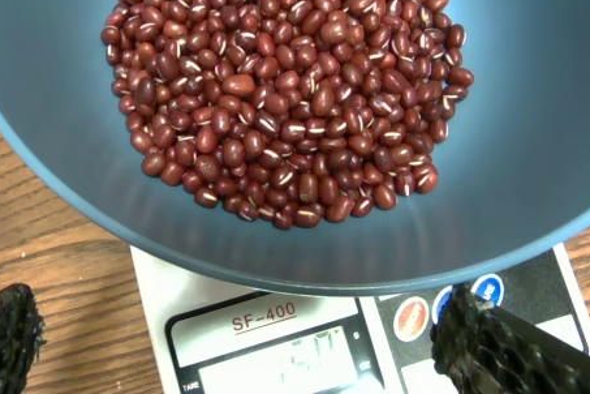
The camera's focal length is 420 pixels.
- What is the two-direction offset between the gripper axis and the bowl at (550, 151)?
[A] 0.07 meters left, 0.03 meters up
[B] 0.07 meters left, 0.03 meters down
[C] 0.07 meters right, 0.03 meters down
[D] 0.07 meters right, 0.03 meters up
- D
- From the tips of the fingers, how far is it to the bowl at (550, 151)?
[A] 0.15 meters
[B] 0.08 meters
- B
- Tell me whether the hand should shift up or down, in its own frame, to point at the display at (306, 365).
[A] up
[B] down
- B
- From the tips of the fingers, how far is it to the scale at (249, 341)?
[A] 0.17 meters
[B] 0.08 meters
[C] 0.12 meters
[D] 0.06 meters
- D
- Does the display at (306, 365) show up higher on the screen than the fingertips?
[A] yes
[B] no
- B
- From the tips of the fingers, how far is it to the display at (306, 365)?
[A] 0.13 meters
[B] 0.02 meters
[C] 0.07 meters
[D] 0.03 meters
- C
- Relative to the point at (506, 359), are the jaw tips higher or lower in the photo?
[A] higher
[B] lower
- A
